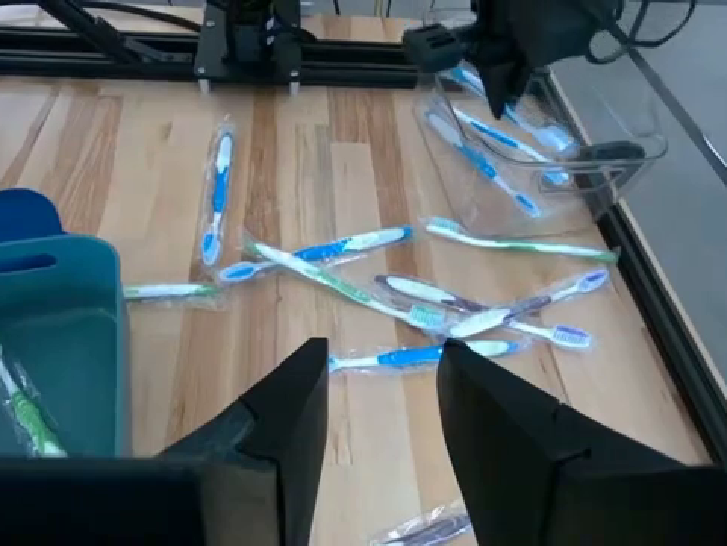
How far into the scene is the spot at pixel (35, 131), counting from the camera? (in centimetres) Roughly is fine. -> 50
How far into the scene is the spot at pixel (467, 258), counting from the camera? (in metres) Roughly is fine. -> 0.47
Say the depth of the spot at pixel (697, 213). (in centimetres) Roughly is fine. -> 186
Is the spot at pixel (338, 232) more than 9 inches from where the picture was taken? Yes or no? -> Yes
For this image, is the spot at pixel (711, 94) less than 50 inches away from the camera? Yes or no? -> No
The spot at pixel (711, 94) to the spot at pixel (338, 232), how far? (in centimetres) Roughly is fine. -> 263
